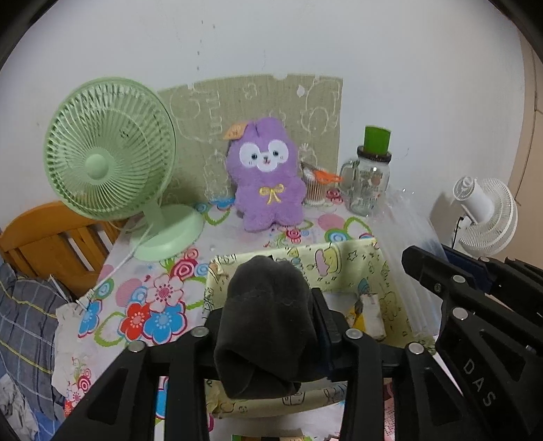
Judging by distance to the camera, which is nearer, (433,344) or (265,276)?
(265,276)

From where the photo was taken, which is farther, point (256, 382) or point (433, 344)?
point (433, 344)

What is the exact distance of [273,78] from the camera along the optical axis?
378 mm

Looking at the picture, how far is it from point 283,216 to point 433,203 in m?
0.632

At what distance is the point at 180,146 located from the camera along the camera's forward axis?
1.413 feet

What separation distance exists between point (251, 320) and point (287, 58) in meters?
0.472

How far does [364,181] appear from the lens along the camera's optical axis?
0.399 meters

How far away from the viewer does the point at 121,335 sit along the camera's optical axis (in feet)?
0.755

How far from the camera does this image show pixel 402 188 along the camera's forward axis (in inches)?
22.86

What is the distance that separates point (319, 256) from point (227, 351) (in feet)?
0.612

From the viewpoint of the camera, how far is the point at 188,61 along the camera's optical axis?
324 millimetres

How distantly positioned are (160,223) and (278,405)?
0.387 metres

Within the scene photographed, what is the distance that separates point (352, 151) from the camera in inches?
19.56

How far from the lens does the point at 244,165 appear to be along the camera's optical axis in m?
0.387

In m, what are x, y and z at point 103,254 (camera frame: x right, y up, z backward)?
(-0.528, -0.095, -0.518)

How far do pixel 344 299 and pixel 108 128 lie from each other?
14.97 inches

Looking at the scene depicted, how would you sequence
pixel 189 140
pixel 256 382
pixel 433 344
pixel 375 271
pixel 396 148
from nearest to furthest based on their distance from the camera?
1. pixel 256 382
2. pixel 433 344
3. pixel 375 271
4. pixel 189 140
5. pixel 396 148

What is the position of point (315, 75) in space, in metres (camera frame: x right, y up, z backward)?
(0.093, 0.316, -0.381)

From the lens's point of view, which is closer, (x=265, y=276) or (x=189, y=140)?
(x=265, y=276)

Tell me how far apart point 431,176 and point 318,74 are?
50.2 centimetres

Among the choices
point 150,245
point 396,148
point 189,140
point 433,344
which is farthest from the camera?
point 396,148

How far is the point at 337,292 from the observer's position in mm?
275

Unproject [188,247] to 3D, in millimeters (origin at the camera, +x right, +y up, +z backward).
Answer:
(-159, -49, -387)
